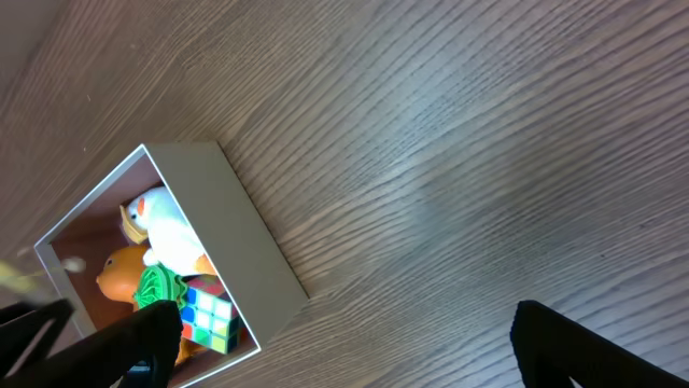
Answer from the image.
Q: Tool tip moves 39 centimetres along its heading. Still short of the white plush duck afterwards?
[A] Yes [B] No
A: [B]
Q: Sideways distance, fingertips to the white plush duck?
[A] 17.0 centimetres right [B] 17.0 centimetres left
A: [B]
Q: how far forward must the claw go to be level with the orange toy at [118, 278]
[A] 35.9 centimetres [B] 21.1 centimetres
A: [B]
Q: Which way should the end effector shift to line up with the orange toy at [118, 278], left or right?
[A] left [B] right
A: [A]
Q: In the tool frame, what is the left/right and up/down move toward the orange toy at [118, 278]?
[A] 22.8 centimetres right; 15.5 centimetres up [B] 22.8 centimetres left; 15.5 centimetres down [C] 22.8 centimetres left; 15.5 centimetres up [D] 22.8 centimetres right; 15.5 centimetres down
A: [B]
